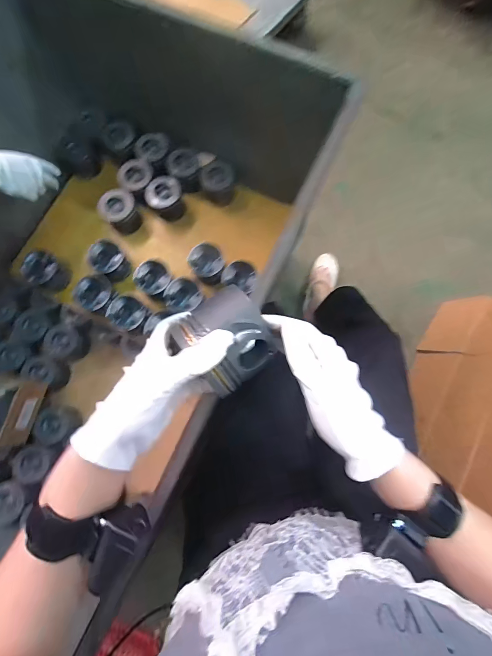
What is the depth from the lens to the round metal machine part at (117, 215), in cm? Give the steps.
Opposite edges: (110, 190), (128, 235)
True size across the line of sight: about 13.0 cm
Apparent size = sqrt((128 - 110)^2 + (235 - 190)^2) = 48 px
Focal length: about 310 px
Distance from the camera = focal length * true size / apparent size = 310 * 13.0 / 48 = 84.0 cm
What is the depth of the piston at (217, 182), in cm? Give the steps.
Opposite edges: (217, 159), (217, 205)
True size across the line of sight: about 12.5 cm
Apparent size = 205 - 159 = 46 px
Distance from the camera = focal length * true size / apparent size = 310 * 12.5 / 46 = 84.2 cm
